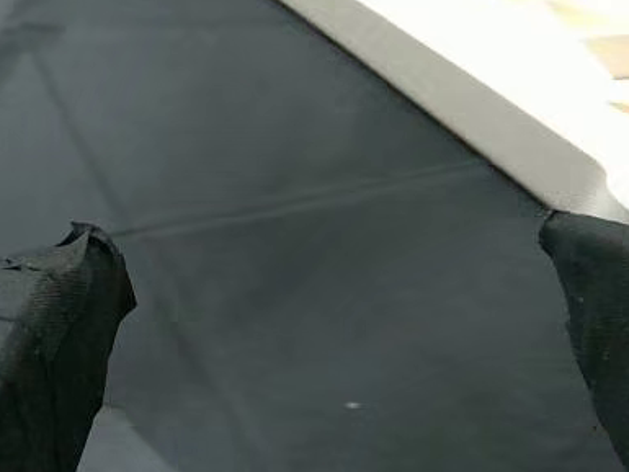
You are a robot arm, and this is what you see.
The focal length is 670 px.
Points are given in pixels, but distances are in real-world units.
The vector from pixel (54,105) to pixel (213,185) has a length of 9.2 centimeters.
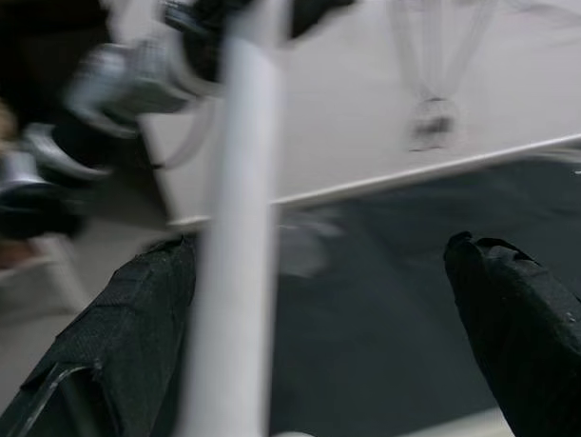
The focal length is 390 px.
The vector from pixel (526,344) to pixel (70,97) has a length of 36.6 centimeters.
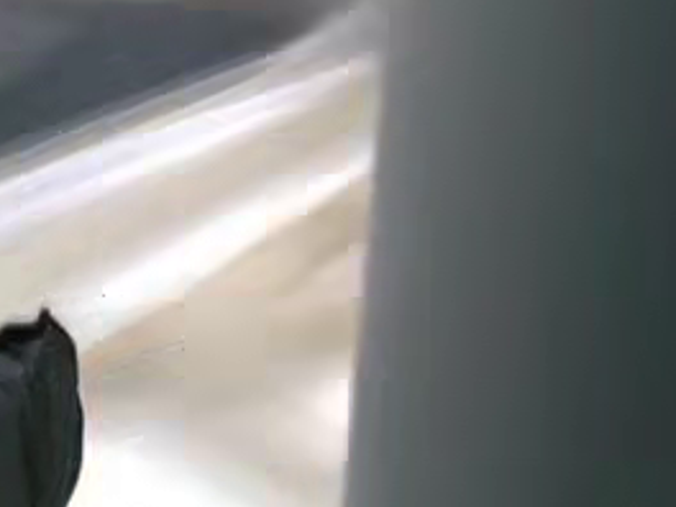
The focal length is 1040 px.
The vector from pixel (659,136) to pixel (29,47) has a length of 79.0 centimeters.
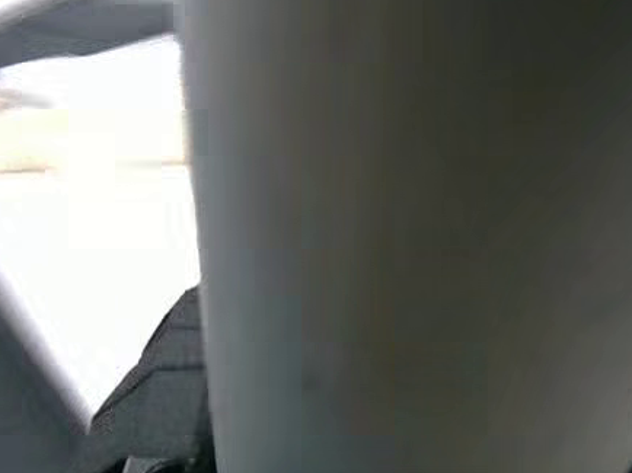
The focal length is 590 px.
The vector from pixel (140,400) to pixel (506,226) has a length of 4.4 centimeters.
